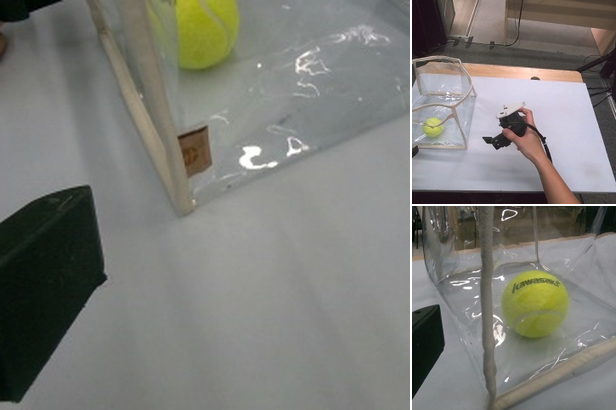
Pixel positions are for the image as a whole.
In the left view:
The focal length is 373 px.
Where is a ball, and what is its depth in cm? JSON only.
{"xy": [207, 30], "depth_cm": 25.8}
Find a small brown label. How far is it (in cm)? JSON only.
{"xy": [195, 153], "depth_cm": 20.0}
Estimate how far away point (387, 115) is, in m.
0.252
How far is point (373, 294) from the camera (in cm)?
19.6
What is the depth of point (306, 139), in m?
0.249
